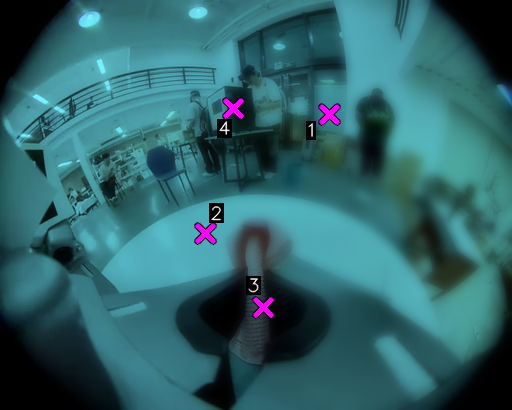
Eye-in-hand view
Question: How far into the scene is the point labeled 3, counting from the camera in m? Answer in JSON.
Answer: {"value_m": 0.08}

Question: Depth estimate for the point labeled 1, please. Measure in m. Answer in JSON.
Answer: {"value_m": 2.51}

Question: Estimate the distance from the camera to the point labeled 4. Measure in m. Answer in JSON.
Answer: {"value_m": 1.02}

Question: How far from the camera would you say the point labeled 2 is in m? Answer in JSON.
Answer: {"value_m": 0.19}

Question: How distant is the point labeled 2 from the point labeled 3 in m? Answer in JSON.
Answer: {"value_m": 0.15}

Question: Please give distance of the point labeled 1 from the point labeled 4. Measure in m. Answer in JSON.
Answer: {"value_m": 3.11}

